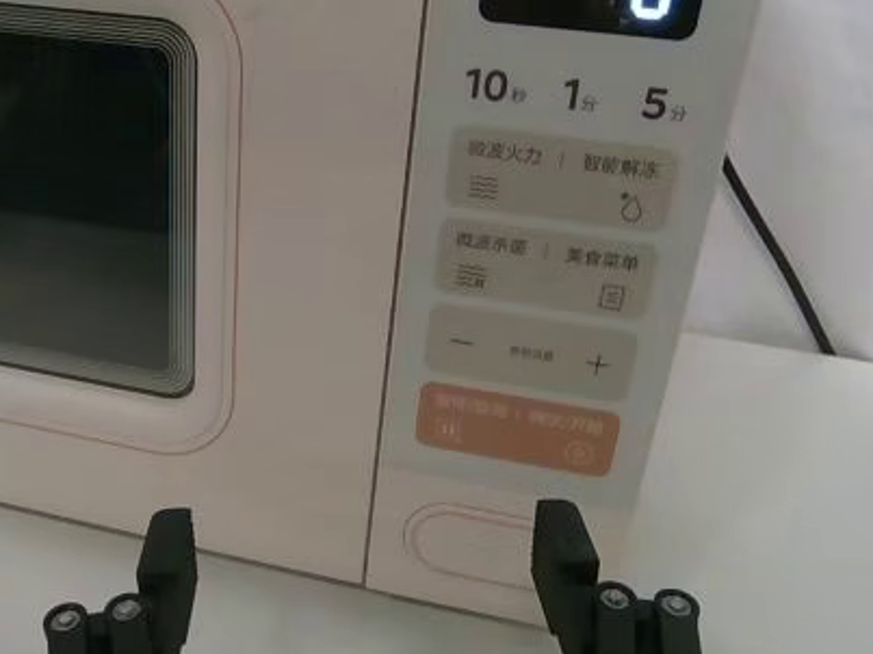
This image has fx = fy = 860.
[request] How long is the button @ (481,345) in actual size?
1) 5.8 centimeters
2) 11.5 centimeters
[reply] 1) 5.8 centimeters
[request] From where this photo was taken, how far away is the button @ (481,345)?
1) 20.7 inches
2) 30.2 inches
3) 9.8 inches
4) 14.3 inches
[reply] 3) 9.8 inches
